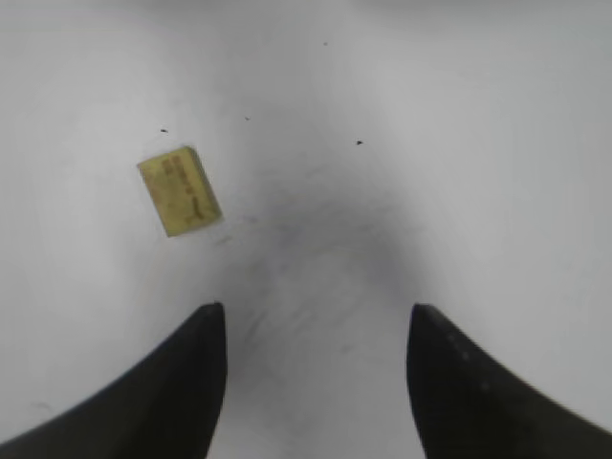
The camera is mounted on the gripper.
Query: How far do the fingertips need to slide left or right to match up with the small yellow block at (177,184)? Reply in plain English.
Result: 0.054 metres to the left, roughly.
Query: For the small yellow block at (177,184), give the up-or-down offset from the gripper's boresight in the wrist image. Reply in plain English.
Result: A correction of 0.020 metres up.
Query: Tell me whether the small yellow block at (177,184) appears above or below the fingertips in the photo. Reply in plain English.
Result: In the photo, the small yellow block at (177,184) is above the fingertips.
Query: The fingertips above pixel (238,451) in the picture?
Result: Yes.
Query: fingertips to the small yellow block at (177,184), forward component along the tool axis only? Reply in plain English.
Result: About 0.076 metres.
